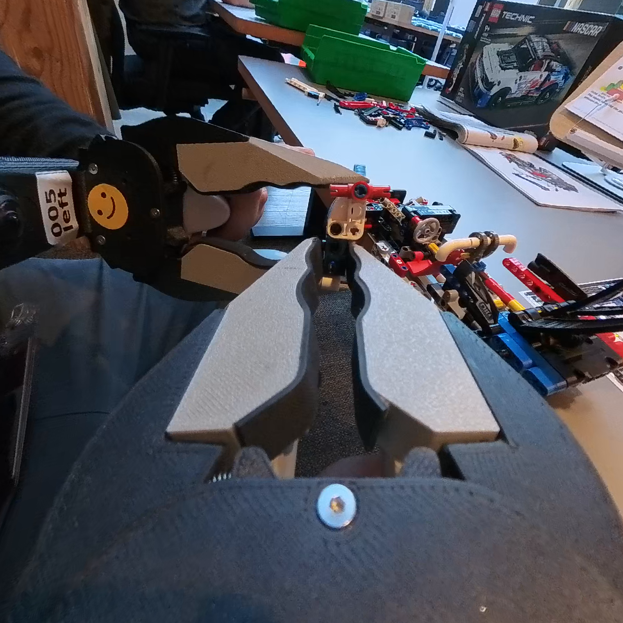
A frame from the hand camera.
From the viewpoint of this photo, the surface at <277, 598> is 4.5 cm away.
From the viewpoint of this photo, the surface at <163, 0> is 114.9 cm away.
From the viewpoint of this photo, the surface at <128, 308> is 36.0 cm away.
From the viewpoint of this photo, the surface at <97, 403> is 28.1 cm away.
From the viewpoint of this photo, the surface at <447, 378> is 7.5 cm away.
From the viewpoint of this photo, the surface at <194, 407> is 7.2 cm away.
